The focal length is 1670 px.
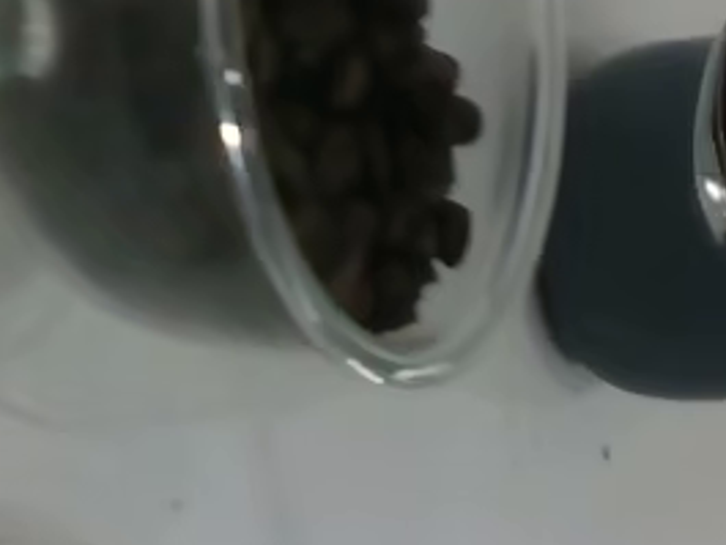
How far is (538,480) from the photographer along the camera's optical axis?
422 mm

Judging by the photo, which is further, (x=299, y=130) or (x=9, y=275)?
(x=9, y=275)

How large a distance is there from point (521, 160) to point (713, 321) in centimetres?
16.6

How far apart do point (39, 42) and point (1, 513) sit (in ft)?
0.346

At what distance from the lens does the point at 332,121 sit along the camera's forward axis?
0.668ft

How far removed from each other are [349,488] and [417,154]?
141 mm

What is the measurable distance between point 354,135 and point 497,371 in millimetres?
202

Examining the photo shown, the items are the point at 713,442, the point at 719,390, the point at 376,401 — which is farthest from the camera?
the point at 713,442

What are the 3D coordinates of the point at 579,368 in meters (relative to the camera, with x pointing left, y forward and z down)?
(-0.057, 0.444, 0.026)

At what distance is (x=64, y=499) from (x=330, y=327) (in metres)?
0.100

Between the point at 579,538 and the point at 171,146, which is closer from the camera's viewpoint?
the point at 171,146

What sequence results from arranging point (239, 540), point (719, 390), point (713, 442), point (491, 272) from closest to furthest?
point (491, 272)
point (239, 540)
point (719, 390)
point (713, 442)

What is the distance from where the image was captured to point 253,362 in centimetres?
31.0

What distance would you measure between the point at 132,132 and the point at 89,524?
114 mm

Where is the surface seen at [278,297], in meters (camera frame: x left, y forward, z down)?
(0.009, 0.172, 0.003)

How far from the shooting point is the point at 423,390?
1.208 feet

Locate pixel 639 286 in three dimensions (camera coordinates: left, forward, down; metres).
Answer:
(-0.065, 0.396, 0.003)

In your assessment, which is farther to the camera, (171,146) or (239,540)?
(239,540)

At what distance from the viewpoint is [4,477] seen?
0.824 ft

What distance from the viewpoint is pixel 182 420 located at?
0.954 ft

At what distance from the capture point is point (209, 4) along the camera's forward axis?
156 millimetres

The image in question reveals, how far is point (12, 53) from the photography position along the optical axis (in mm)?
166

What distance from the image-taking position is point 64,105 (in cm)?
17.4
